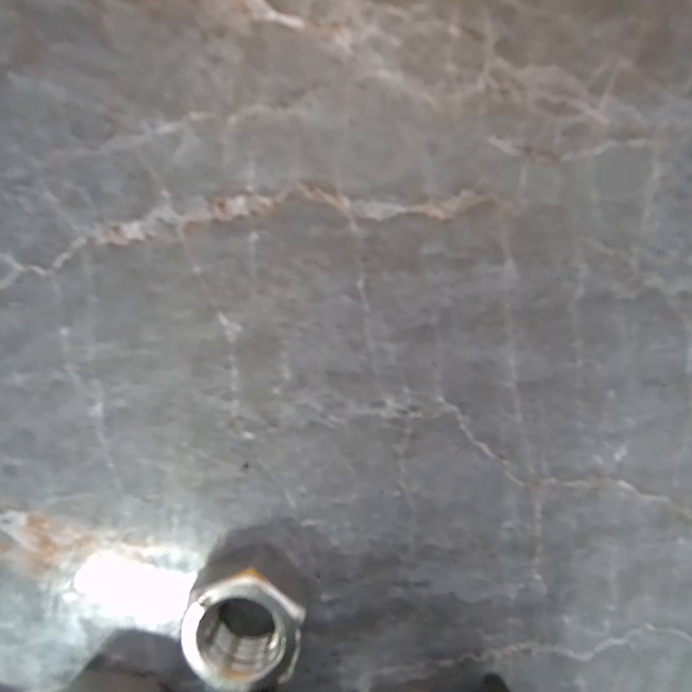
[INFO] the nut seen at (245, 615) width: 0.018 meters
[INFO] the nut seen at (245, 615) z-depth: 0.091 meters
